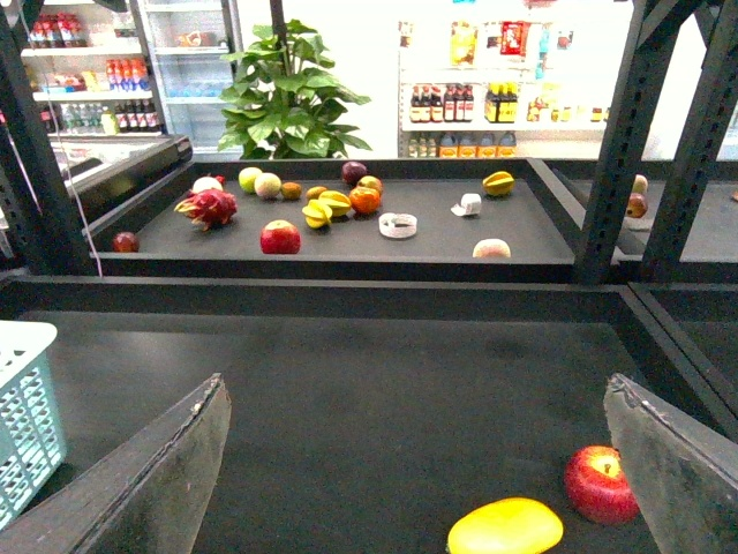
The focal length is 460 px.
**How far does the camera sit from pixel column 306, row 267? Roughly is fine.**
Approx. 36 inches.

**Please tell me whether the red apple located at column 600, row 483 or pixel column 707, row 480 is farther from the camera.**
The red apple located at column 600, row 483.

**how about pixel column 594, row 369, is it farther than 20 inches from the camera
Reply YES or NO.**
YES.

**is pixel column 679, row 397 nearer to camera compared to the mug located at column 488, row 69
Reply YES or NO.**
Not found.

